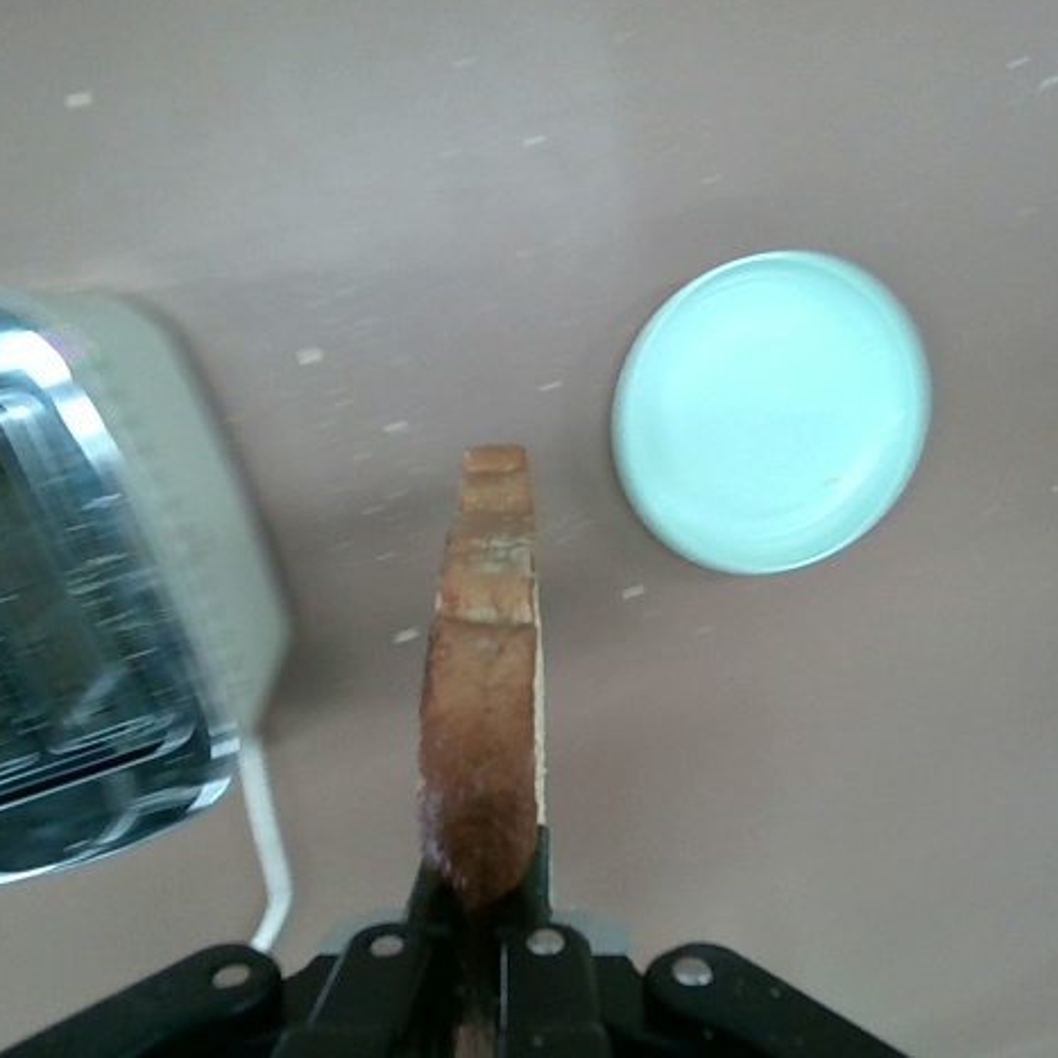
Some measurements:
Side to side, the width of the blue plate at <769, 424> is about 20cm.
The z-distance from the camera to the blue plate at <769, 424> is 56cm.
